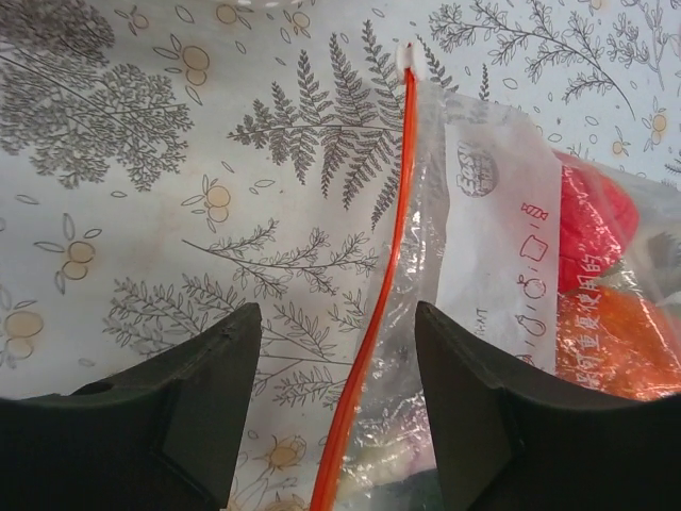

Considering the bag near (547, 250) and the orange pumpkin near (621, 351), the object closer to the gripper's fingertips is the bag.
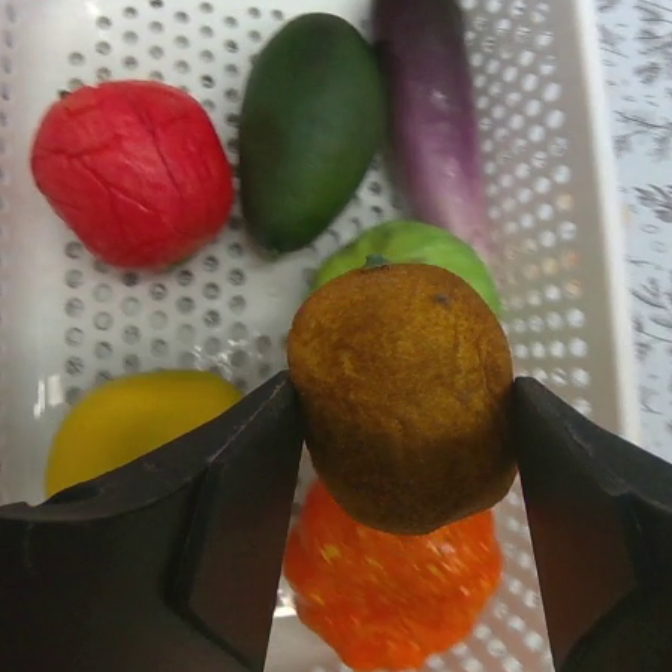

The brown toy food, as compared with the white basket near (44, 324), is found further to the right in the image.
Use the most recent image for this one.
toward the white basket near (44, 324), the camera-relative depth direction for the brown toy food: farther
